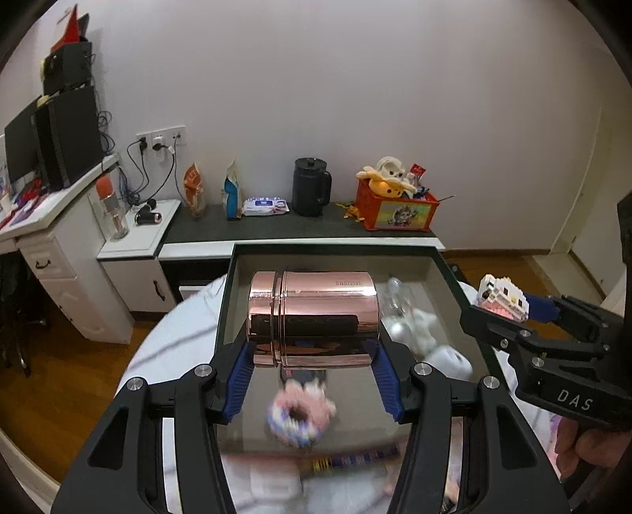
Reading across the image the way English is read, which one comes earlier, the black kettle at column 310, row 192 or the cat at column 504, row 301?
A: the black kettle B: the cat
A
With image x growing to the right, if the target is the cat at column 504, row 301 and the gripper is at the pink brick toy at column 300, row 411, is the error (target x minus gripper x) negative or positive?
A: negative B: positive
B
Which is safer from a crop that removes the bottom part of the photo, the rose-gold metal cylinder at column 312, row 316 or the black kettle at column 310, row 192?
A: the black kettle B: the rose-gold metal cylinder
A
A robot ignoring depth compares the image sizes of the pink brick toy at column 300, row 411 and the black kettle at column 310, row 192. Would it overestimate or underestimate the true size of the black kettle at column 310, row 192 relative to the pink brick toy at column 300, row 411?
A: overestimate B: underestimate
B
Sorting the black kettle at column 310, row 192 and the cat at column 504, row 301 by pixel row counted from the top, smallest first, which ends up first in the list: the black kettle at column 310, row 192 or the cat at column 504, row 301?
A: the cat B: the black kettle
B
